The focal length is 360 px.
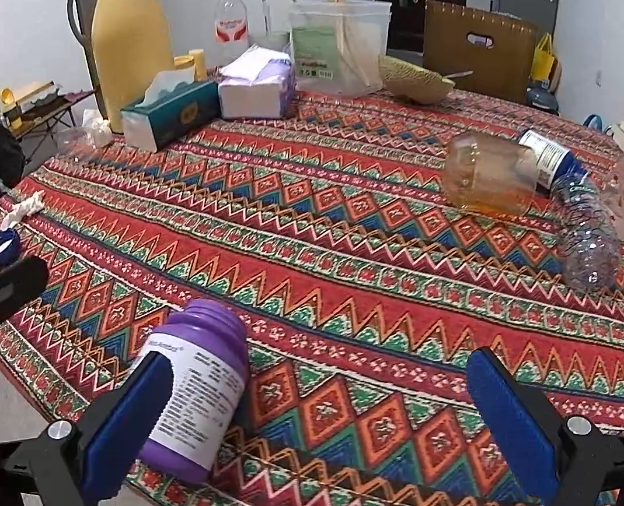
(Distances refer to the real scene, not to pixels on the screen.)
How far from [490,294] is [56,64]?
2.882 meters

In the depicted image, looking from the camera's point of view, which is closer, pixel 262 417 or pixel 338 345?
pixel 262 417

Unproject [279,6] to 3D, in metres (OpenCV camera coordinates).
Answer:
(-0.258, -1.904, 2.303)

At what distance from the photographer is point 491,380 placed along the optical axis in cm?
9.4

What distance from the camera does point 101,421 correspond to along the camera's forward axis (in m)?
0.072

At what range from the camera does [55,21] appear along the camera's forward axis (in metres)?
1.653

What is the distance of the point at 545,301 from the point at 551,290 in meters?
0.019

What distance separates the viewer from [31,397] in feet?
0.647

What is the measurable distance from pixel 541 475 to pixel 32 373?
0.318m

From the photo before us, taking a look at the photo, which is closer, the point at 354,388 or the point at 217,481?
the point at 217,481

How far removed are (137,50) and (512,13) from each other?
2.947 metres

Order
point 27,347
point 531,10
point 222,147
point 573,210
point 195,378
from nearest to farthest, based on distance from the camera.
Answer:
point 195,378 → point 27,347 → point 573,210 → point 222,147 → point 531,10

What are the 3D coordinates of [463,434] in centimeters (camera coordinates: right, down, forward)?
(9.1, 11.1, 18.4)

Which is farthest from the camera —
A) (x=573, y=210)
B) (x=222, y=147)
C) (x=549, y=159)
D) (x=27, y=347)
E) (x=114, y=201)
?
(x=222, y=147)

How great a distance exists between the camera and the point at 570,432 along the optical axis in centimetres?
6.0

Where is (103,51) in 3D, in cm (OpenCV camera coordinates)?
(-32.9, -31.4, 42.9)

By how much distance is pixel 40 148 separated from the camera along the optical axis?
70.92 inches

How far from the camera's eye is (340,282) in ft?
0.916

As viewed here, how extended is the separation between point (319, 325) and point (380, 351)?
0.156ft

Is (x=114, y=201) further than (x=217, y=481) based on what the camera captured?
Yes

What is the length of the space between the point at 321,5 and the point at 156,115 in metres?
0.322

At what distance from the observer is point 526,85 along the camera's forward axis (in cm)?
92.7

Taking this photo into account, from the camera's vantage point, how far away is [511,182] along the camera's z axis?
29.2 centimetres
